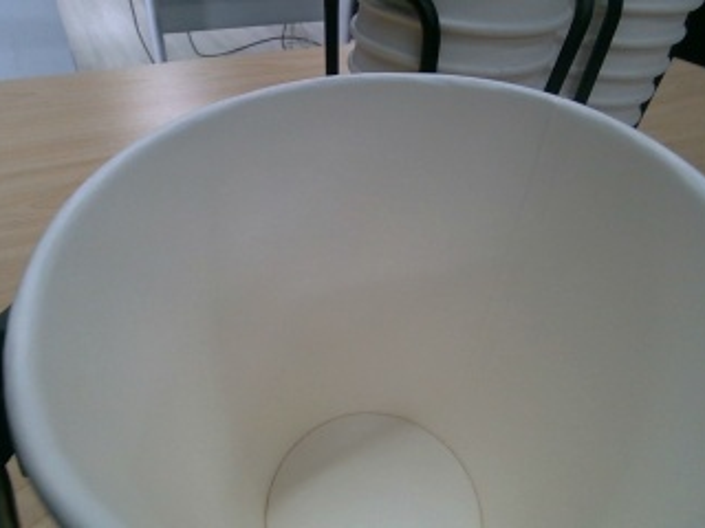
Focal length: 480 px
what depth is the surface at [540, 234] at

0.089 m

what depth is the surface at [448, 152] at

0.091 m

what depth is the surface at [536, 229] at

0.090 m

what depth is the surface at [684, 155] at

0.374 m

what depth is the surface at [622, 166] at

0.075 m

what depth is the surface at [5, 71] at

1.393 m

